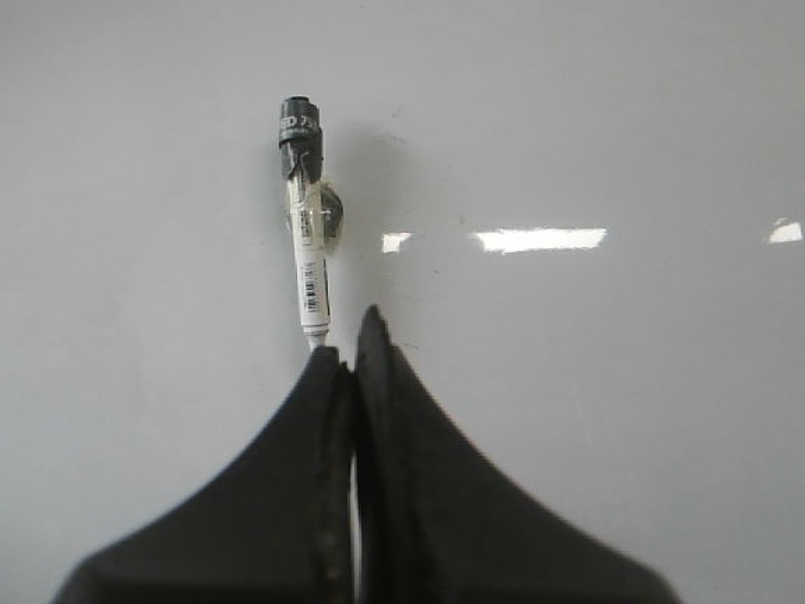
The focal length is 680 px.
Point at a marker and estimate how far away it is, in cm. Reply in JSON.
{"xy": [297, 130], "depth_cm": 29.3}
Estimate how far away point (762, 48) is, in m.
0.375
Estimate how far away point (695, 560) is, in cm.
34.9
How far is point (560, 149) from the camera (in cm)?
36.6
